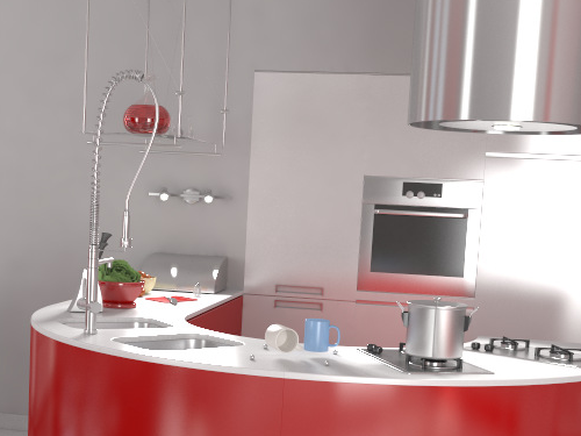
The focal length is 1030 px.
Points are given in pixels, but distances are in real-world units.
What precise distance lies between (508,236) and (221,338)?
6.99 ft

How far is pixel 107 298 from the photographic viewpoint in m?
4.36

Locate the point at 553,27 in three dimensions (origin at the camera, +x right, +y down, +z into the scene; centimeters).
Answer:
(77, -56, 316)

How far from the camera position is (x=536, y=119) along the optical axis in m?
3.16

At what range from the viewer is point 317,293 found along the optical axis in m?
5.44

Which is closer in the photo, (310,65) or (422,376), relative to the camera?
(422,376)

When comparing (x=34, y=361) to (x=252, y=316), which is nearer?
(x=34, y=361)

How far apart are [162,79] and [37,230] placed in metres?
1.08

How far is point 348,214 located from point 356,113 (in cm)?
52

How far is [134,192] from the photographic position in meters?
5.57

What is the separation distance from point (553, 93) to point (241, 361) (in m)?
1.23

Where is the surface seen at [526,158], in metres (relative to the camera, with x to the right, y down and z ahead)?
(1.17, -0.29, 5.27)

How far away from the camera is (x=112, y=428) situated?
10.7ft

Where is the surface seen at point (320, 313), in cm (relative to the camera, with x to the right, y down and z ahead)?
(16, 50, 543)

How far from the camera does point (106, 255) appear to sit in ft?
18.4

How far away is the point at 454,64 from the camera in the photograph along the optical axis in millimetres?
3241

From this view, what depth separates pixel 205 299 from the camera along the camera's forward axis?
494 cm

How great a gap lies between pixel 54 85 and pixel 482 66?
10.1ft

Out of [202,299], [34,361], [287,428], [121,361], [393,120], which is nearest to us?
[287,428]

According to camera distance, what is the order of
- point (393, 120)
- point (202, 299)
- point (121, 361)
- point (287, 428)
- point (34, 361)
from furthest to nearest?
1. point (393, 120)
2. point (202, 299)
3. point (34, 361)
4. point (121, 361)
5. point (287, 428)

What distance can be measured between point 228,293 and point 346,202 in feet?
2.54

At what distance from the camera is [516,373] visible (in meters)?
3.24

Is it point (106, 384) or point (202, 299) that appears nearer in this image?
point (106, 384)
